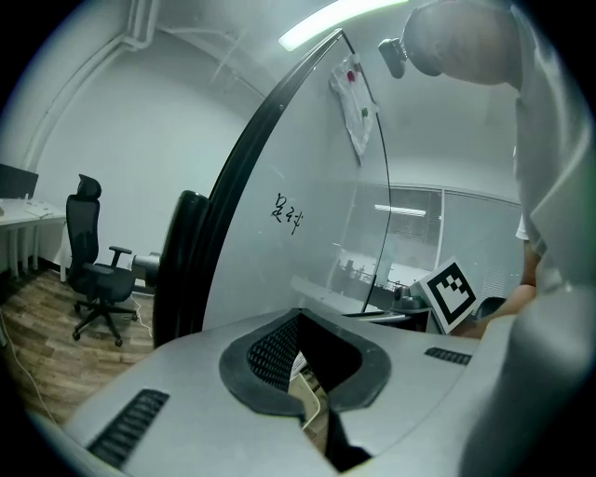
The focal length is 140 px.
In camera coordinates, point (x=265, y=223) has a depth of 5.1 in.
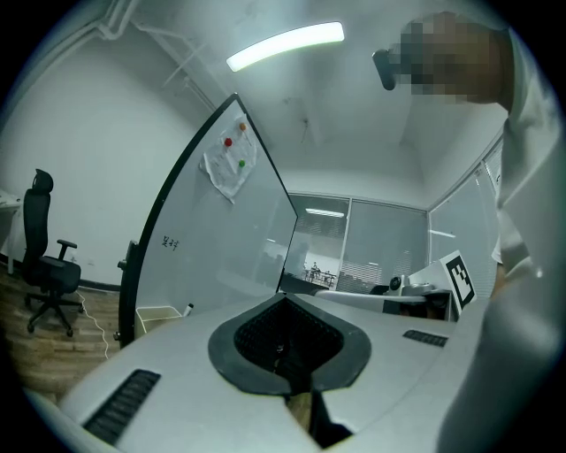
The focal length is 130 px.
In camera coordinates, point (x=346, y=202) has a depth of 76.8 in.
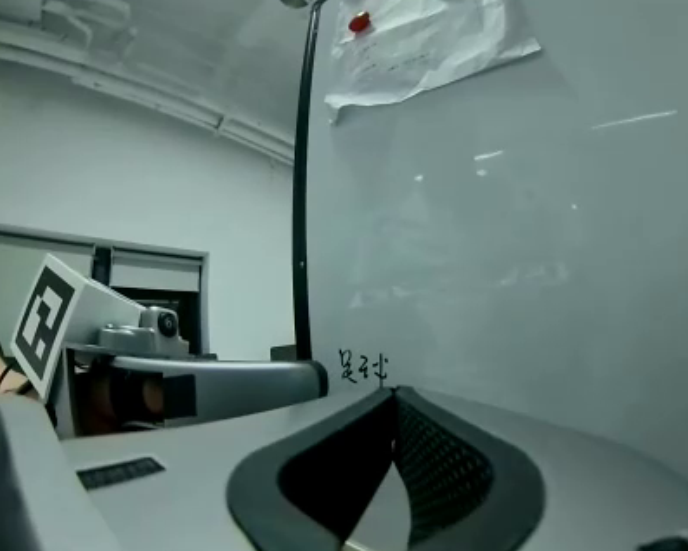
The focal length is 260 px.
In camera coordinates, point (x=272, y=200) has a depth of 102.6 in.
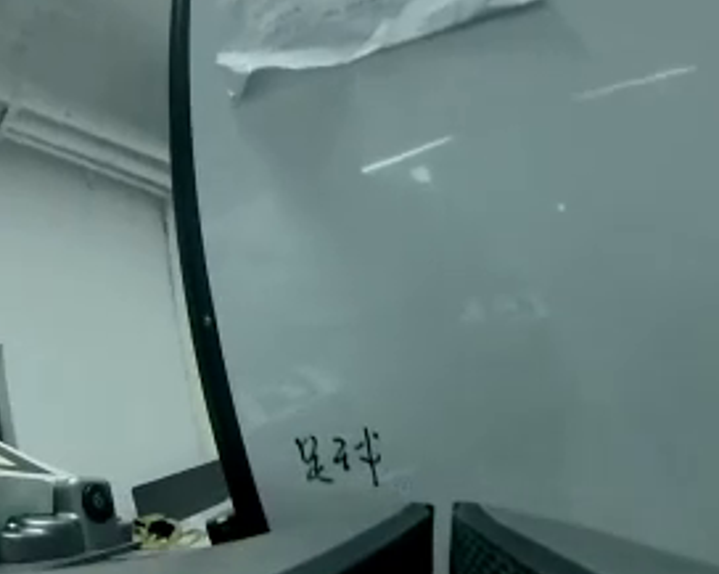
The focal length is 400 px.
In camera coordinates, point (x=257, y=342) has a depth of 8.8 in.
